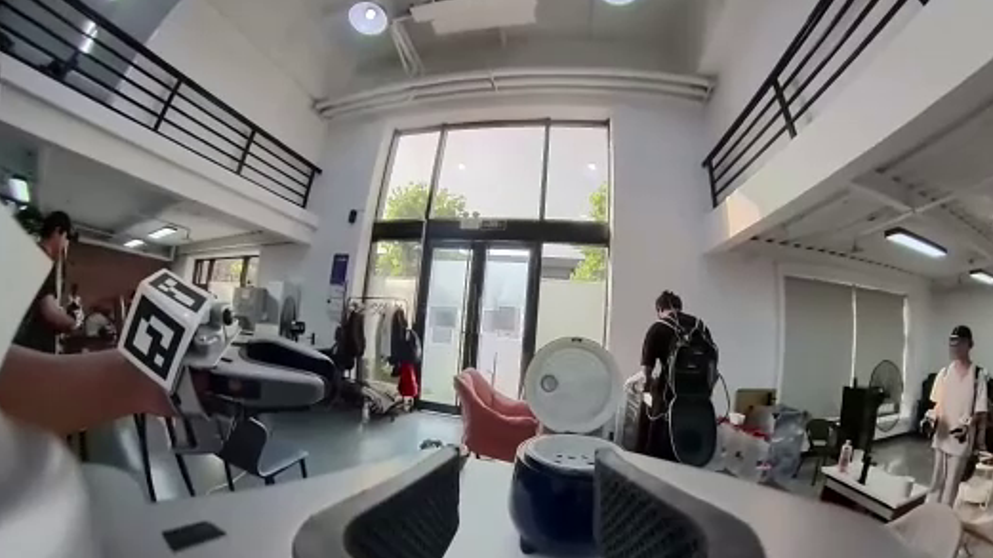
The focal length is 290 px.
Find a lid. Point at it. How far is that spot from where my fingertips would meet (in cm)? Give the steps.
Where the fingertips would meet: pixel (508, 447), depth ≈ 10.7 cm
Lid: pixel (572, 381), depth ≈ 76.8 cm
Forward = object depth - fingertip depth = 76.8 - 10.7 = 66.1 cm
Right of the fingertips ≈ 13.3 cm
Down from the fingertips ≈ 13.7 cm
Distance = √(forward² + right² + down²) = √(66.1² + 13.3² + 13.7²) = 68.8 cm
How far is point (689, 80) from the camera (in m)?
2.985
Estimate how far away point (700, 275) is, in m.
3.201
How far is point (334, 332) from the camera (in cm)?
374.2
